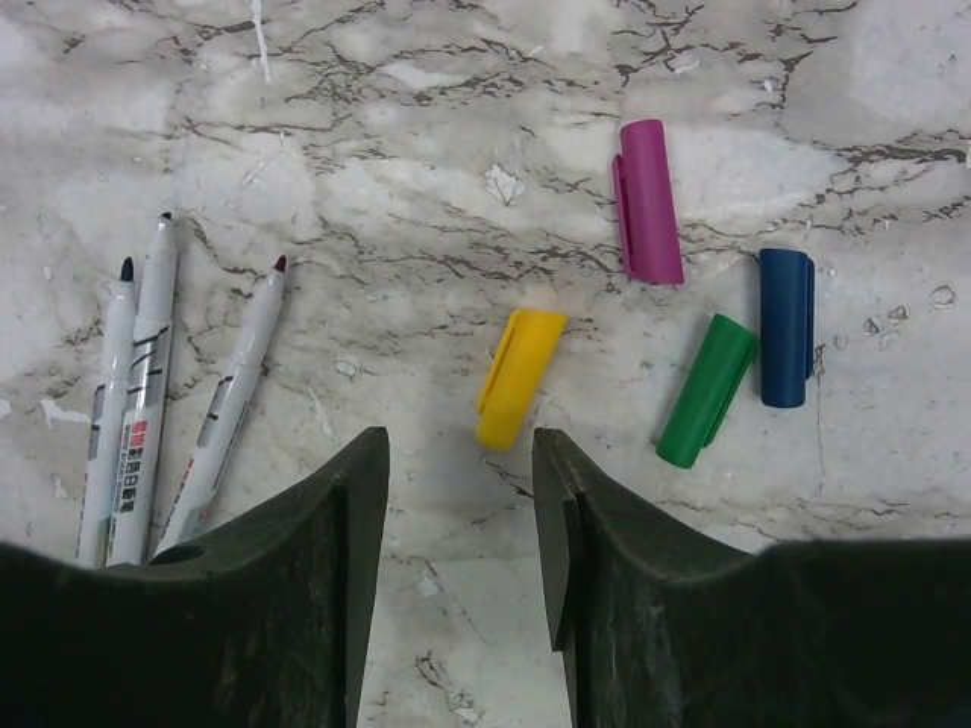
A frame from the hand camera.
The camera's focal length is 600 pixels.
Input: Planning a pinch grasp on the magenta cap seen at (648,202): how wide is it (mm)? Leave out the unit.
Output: 14
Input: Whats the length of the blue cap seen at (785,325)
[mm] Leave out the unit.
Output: 41
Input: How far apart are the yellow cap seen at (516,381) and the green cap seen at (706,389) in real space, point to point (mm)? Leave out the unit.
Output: 50
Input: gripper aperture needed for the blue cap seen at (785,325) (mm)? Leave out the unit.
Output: 14
